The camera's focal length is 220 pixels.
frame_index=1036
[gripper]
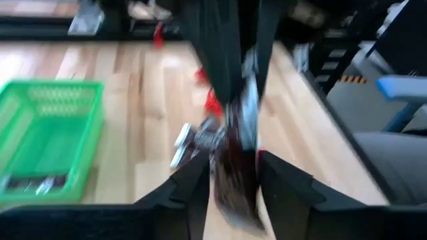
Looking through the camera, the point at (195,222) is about 68mm away.
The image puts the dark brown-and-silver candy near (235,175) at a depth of 108mm.
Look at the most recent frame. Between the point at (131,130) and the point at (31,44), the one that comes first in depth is the point at (131,130).
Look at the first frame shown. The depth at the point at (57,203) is 222mm.
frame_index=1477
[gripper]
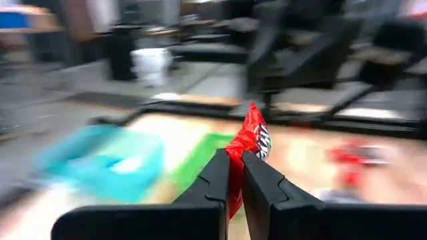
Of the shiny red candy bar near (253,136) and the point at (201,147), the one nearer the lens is the shiny red candy bar near (253,136).
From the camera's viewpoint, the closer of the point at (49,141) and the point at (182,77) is the point at (49,141).
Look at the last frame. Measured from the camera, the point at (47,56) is 3684mm away.
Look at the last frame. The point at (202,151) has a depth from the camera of 398mm.
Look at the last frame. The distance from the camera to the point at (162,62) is 3695mm.
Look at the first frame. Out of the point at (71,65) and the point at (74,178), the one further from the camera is the point at (71,65).
